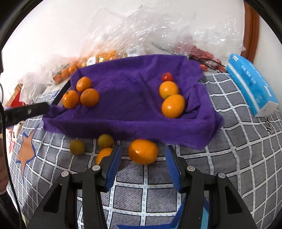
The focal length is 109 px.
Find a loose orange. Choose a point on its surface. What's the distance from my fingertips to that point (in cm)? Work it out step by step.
Where the fingertips would meet: pixel (143, 149), depth ≈ 12.9 cm
Loose orange: pixel (143, 151), depth ≈ 11.7 cm
Forward = object depth - fingertip depth = 11.7 - 12.9 = -1.2 cm
Right of the fingertips ≈ 0.0 cm
Down from the fingertips ≈ -0.1 cm
Straight-line distance = sqrt(forward^2 + right^2 + down^2) = sqrt((-1.2)^2 + 0.0^2 + (-0.1)^2) = 1.2 cm
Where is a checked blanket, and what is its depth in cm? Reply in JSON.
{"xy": [229, 150], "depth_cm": 11.3}
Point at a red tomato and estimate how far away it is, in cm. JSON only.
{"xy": [167, 76], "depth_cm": 19.6}
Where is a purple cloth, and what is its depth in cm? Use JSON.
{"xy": [126, 109], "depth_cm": 18.6}
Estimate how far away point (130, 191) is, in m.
0.11
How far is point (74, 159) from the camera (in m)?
0.15
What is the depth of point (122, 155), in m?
0.15
